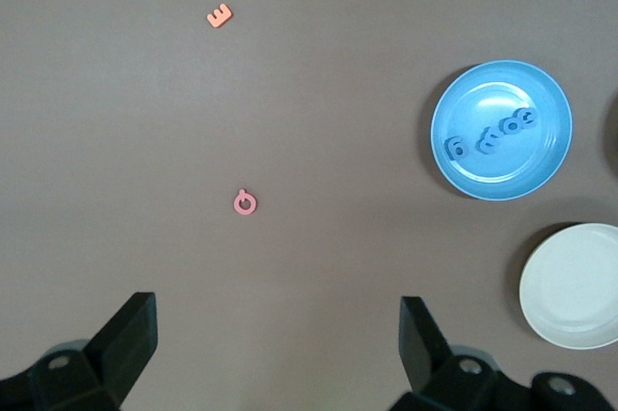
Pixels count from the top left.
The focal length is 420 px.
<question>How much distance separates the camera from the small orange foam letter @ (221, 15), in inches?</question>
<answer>Somewhere near 23.0 in.</answer>
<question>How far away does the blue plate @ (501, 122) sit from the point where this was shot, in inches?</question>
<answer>Somewhere near 23.2 in.</answer>
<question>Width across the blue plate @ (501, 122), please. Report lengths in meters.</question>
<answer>I'd say 0.195 m.</answer>
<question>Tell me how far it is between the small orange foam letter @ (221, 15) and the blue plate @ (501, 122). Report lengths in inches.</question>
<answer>~16.8 in</answer>
